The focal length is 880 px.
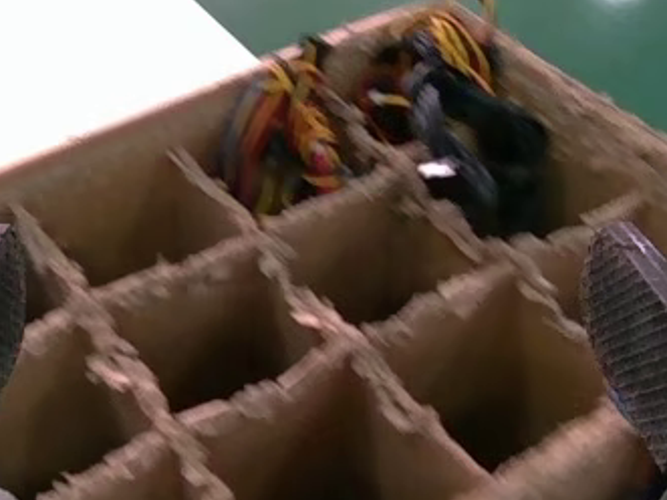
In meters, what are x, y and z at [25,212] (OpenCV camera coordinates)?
(-0.153, -0.018, 0.421)

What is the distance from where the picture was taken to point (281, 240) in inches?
16.96

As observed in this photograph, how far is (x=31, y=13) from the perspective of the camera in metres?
0.975

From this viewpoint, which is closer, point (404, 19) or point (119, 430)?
point (119, 430)

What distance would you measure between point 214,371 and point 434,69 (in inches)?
7.67

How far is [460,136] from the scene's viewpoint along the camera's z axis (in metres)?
0.470

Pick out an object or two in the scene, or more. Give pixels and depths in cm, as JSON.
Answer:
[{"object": "divider box", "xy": [188, 378], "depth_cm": 44.8}]

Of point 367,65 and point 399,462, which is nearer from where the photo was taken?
point 399,462

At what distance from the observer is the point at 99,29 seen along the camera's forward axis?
0.966 m

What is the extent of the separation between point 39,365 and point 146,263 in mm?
118

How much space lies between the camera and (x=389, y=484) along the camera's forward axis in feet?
1.309

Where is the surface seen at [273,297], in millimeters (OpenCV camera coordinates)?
(-30, 22, 419)

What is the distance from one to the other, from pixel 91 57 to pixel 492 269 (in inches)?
25.76

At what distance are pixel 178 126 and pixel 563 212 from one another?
214mm

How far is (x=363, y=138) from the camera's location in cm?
47.5

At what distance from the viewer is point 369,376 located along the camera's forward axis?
377 mm

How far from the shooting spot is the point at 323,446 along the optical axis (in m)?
0.411
